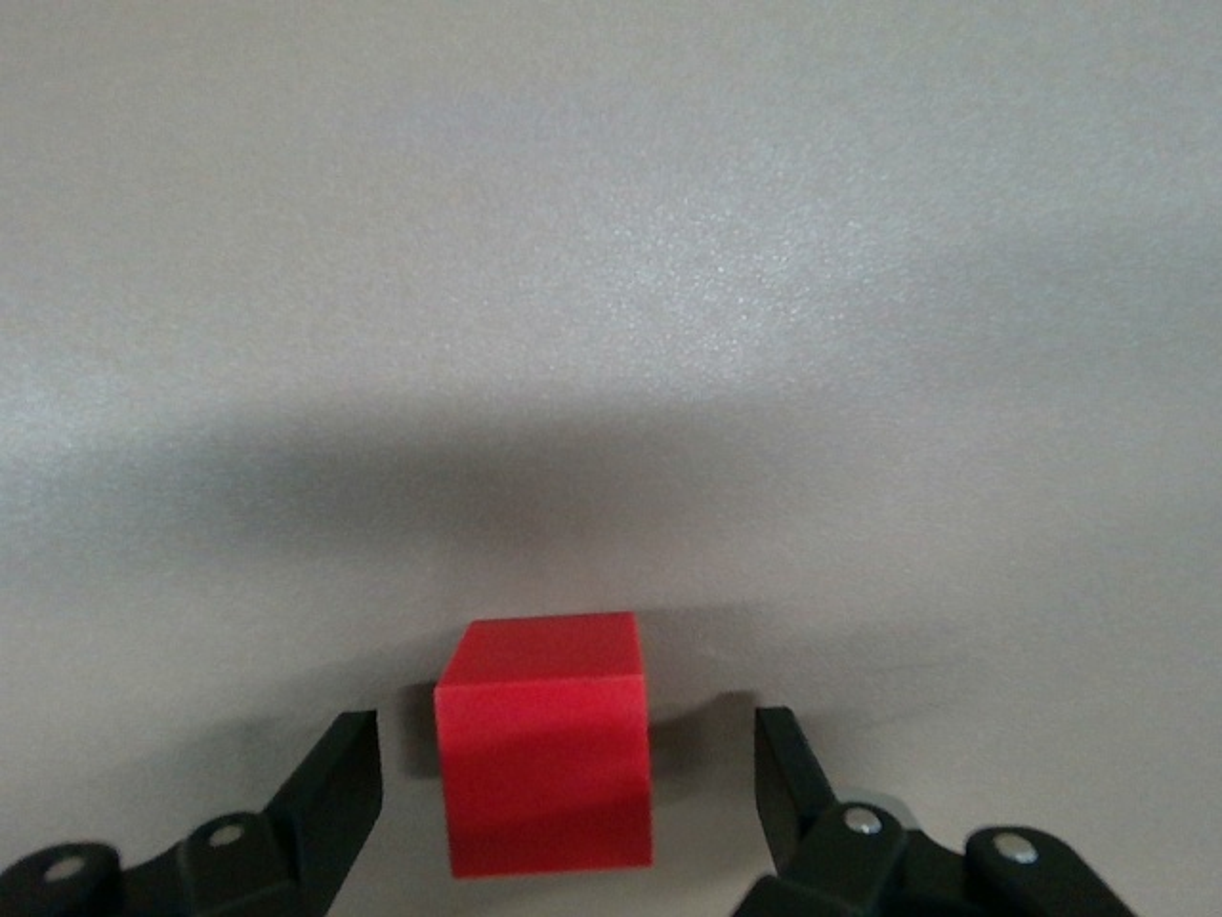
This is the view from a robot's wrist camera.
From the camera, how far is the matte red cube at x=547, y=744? Maybe 12.3 centimetres.
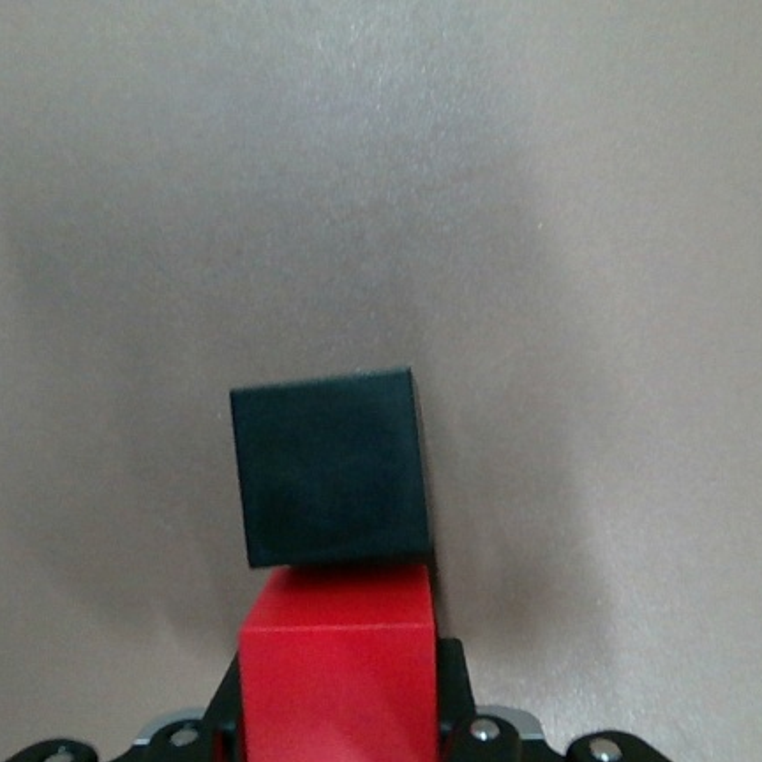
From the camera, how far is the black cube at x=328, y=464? Maybe 12.6 centimetres.
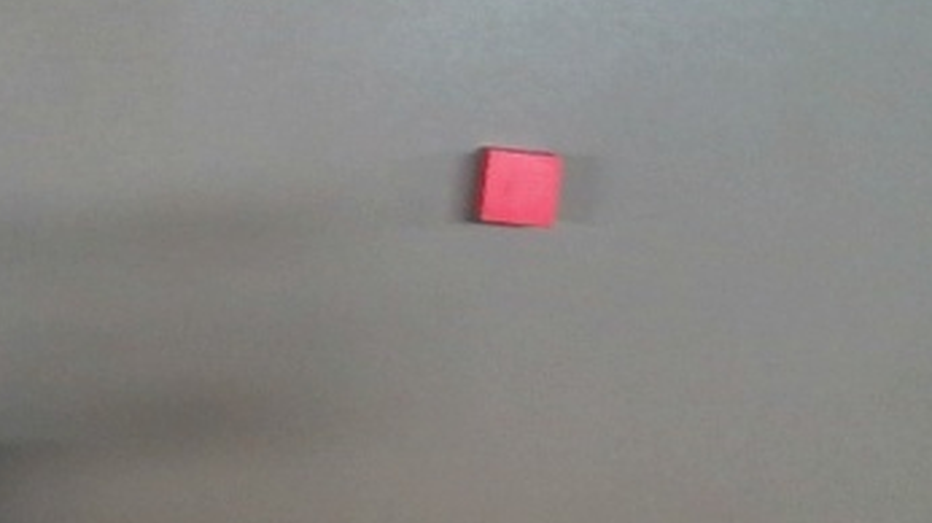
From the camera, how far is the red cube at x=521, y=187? Maybe 51.5 centimetres.
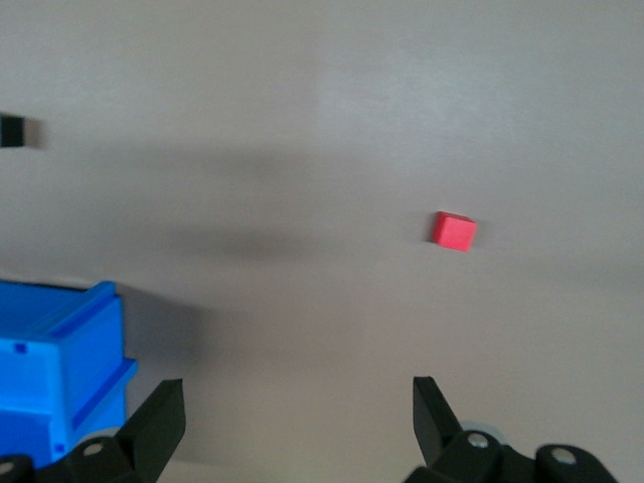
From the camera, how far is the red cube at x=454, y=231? Maybe 44.2 centimetres.
